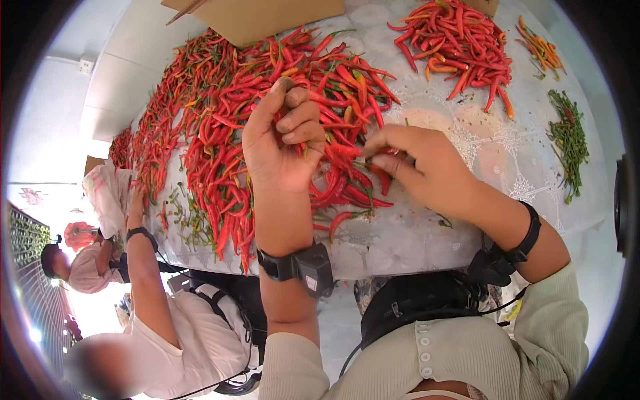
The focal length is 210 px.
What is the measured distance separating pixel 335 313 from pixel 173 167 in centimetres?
107.2

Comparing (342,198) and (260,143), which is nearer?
(260,143)

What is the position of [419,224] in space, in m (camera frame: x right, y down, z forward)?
(0.127, 0.023, 0.238)

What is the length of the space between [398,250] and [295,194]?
0.151 meters

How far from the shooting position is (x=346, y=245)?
0.272m

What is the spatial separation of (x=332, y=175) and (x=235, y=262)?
237 millimetres

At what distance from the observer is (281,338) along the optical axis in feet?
0.765

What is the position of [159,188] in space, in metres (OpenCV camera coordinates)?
(-0.468, -0.051, 0.459)

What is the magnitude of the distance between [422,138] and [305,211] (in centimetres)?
13.6

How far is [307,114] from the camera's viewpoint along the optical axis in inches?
6.80

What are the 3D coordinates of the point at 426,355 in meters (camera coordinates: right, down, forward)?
(0.124, 0.174, 0.167)

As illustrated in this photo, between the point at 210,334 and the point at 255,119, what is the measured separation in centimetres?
57.0

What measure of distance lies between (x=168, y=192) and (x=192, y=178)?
0.597ft

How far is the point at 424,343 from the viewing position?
182 mm

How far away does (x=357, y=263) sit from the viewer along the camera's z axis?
26.6 cm

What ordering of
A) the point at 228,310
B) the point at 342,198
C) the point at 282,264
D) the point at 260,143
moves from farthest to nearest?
the point at 228,310 > the point at 342,198 > the point at 282,264 > the point at 260,143

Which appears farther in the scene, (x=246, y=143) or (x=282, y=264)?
(x=282, y=264)

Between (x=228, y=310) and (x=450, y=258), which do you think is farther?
(x=228, y=310)

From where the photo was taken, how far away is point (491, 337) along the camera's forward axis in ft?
0.437

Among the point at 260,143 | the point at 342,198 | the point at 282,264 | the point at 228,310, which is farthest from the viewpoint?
the point at 228,310

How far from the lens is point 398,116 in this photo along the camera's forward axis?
247 mm

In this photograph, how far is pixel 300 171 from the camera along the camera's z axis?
196 millimetres

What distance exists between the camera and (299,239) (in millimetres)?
223
